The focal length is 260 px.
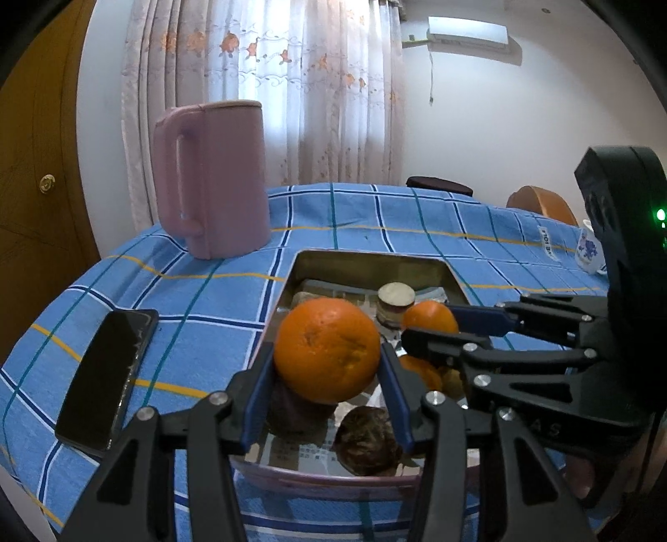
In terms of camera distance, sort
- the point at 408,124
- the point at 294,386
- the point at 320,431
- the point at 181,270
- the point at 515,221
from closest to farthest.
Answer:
the point at 294,386 < the point at 320,431 < the point at 181,270 < the point at 515,221 < the point at 408,124

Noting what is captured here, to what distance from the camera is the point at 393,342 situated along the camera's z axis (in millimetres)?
206

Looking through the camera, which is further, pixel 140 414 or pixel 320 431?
pixel 320 431

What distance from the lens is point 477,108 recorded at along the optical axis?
5.535 feet

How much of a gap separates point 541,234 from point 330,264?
49.2 cm

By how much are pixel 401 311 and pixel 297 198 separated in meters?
0.31

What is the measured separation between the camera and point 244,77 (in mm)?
771

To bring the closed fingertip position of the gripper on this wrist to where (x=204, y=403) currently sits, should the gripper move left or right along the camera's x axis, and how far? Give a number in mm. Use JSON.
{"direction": "left", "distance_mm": 40}

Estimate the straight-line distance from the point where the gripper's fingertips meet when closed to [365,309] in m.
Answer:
0.12

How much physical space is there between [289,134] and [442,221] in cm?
104.7

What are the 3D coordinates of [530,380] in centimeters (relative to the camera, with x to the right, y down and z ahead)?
(7.7, 3.6, 6.8)

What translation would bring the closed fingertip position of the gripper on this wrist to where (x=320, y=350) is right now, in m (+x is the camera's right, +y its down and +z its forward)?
(-0.002, -0.010, -0.034)

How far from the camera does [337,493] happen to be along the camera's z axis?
90 mm

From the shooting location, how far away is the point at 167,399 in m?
0.14

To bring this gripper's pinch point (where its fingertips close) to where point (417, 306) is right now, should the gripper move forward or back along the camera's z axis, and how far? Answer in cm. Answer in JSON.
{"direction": "forward", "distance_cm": 2.1}

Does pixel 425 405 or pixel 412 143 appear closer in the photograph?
pixel 425 405

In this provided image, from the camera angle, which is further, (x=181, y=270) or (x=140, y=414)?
(x=181, y=270)

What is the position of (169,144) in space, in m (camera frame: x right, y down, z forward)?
(-0.167, -0.150, 0.204)

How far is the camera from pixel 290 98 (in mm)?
1031

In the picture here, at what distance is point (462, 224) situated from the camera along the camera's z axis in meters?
0.41

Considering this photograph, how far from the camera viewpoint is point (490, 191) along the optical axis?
80.01 inches

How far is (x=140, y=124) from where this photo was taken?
1.681 feet

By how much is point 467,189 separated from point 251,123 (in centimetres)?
211.2

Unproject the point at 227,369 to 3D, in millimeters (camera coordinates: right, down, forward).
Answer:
(-75, 64, 177)

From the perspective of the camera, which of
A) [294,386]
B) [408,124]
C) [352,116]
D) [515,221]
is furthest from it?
[408,124]

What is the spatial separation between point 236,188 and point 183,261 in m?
0.13

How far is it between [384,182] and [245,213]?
2152 mm
